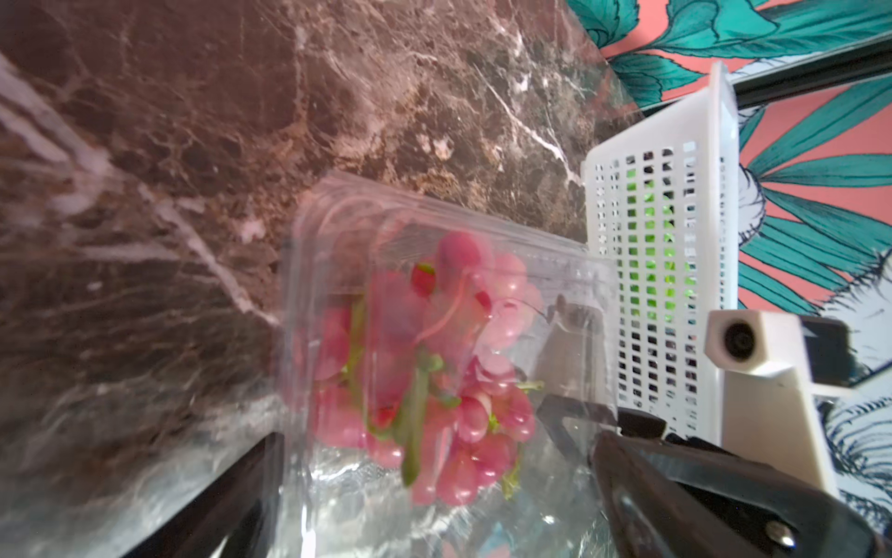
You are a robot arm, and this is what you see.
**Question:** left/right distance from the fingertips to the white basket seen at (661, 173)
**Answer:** The side-to-side move that centers the gripper on the white basket is 17.7 cm right.

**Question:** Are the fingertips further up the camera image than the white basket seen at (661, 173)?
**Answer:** No.

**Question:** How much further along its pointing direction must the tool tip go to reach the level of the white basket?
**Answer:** The approach depth from the fingertips to the white basket is about 19.1 cm.

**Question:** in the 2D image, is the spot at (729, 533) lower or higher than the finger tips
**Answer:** In the 2D image, the spot at (729, 533) appears lower than the finger tips.

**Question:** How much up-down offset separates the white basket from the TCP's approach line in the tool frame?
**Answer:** The tool-frame vertical offset from the gripper line to the white basket comes out to 4.1 cm up.

